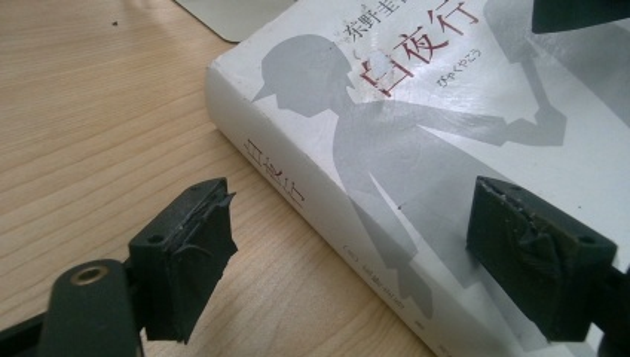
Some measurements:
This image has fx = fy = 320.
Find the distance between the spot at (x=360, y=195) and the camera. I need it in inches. 4.5 in
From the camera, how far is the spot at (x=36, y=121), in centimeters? 15.4 cm
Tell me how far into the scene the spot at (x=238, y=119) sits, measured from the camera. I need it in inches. 5.5 in
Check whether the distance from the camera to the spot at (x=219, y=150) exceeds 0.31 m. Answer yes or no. no
